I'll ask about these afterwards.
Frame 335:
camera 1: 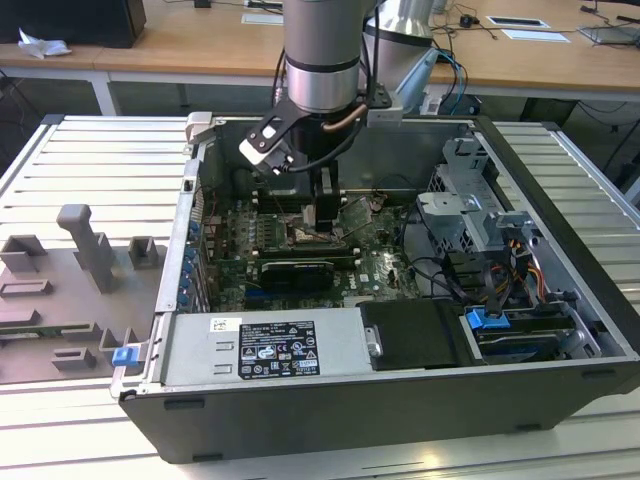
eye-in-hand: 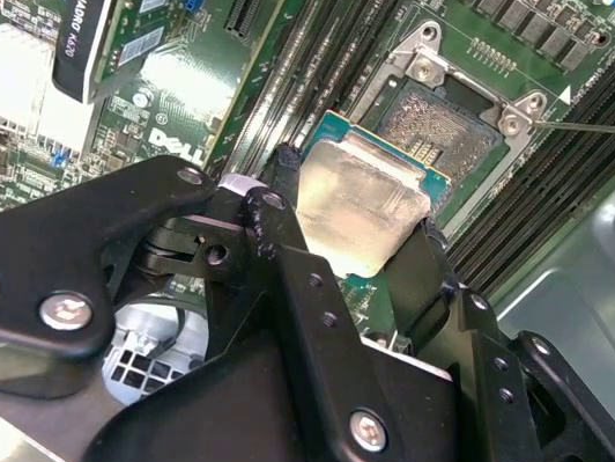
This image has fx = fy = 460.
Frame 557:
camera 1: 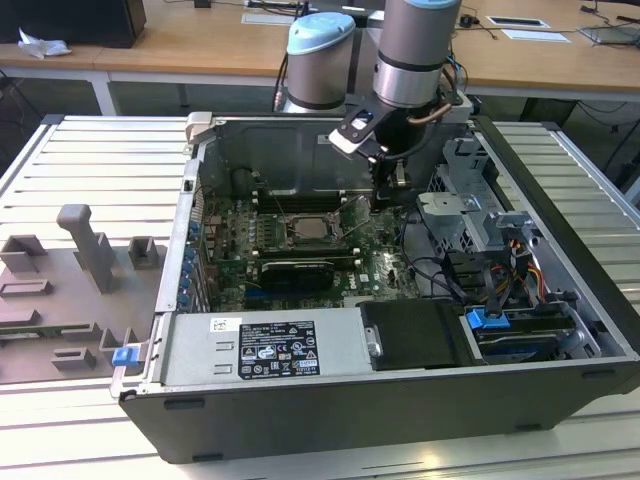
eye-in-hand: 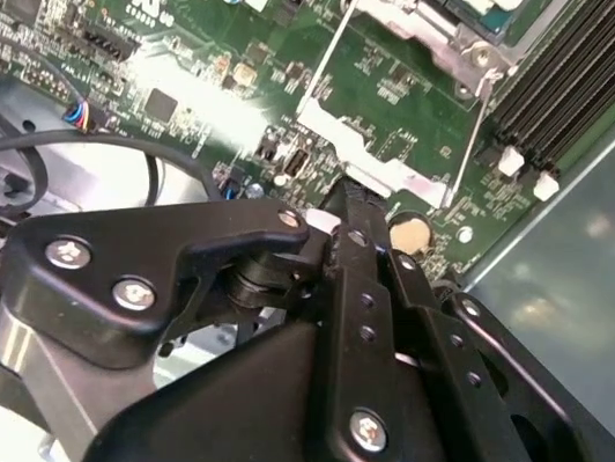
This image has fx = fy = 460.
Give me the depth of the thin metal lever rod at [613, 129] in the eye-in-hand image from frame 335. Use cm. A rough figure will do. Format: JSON {"answer_cm": 19}
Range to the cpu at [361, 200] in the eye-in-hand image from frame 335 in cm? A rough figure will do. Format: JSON {"answer_cm": 14}
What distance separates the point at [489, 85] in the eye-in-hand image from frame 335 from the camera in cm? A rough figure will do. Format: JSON {"answer_cm": 19}
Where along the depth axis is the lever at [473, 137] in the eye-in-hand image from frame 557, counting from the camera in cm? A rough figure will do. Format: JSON {"answer_cm": 19}
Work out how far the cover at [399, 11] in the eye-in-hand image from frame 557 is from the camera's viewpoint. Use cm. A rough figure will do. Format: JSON {"answer_cm": 16}
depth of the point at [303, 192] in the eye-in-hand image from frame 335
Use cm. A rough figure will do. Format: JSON {"answer_cm": 14}
